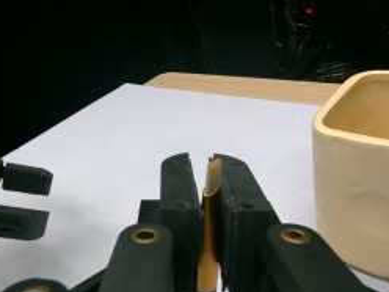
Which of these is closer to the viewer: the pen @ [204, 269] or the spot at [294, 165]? The pen @ [204, 269]
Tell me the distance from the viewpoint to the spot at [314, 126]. 19.9 centimeters
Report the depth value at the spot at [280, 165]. 35.4 centimeters
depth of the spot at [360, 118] 24.3 centimeters
